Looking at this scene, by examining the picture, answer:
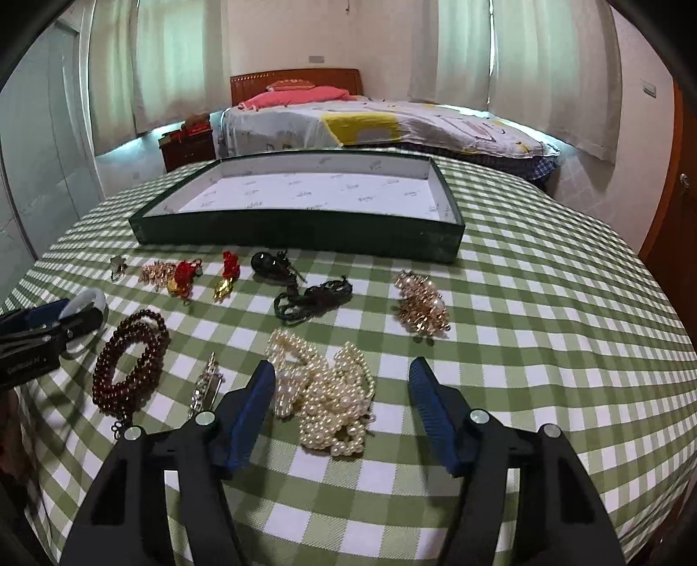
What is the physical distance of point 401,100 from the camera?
1.88 metres

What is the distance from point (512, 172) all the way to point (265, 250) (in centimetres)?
119.5

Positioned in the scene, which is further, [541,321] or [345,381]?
[541,321]

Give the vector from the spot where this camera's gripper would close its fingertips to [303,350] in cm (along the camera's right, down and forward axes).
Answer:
(-2.0, -1.0, 0.7)

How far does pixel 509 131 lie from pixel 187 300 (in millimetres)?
1513

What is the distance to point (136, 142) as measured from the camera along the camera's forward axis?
1.54 m

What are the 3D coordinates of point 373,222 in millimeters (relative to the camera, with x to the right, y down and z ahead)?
(23, -54, 180)

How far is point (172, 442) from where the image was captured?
0.197 ft

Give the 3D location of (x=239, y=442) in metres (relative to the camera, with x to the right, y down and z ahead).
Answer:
(-0.030, 0.043, 0.068)

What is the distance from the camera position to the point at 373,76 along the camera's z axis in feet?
6.58

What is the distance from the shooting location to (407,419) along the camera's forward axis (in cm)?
11.1

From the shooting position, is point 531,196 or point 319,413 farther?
point 531,196

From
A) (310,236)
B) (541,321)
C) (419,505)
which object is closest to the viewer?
(419,505)

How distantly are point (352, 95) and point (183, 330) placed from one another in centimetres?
304.5

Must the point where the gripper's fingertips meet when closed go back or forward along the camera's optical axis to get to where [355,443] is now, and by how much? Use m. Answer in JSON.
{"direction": "back", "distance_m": 0.029}

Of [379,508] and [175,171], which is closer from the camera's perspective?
[379,508]

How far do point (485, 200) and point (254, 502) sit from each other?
378mm

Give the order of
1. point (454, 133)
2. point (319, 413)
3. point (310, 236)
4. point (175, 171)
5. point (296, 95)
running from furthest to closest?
1. point (296, 95)
2. point (454, 133)
3. point (175, 171)
4. point (310, 236)
5. point (319, 413)

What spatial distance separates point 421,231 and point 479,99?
1.86 m

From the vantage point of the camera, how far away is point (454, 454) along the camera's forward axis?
61 millimetres

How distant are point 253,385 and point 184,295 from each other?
0.403 feet

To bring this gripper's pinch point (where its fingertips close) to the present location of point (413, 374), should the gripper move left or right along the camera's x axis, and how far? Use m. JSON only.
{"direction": "right", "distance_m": 0.031}

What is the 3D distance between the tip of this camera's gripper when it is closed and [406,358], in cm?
3.4

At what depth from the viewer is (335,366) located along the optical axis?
0.428ft

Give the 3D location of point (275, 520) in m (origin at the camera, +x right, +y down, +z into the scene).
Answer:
(-0.026, 0.087, 0.077)

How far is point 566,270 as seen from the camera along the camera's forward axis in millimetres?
193

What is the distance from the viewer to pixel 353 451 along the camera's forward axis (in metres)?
0.10
